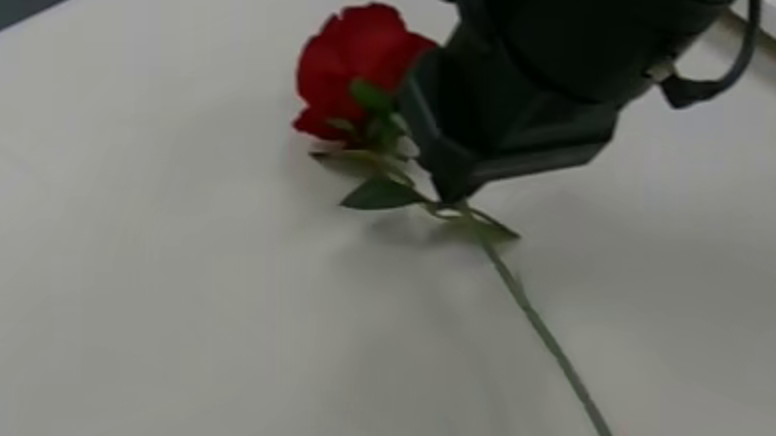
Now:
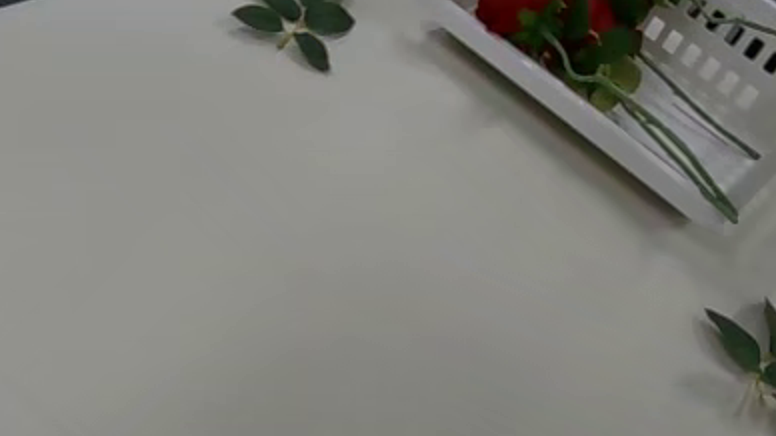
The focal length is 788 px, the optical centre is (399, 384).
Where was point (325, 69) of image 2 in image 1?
out of view
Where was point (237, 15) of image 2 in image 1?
out of view
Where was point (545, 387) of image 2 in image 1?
[724, 287]
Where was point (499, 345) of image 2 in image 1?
[673, 247]
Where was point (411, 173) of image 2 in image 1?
hidden
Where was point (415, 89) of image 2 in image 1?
out of view
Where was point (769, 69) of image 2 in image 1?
out of view
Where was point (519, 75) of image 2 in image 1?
out of view
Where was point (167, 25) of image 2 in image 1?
out of view
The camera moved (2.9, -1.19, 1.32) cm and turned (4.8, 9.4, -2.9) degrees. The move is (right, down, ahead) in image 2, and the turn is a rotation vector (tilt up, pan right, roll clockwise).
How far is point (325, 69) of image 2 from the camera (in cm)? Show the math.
Same point in image 1: out of view, so can't triangulate
Estimated depth ≈ 65.1 cm
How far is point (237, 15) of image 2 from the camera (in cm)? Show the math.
Same point in image 1: out of view, so can't triangulate
Estimated depth ≈ 64.6 cm
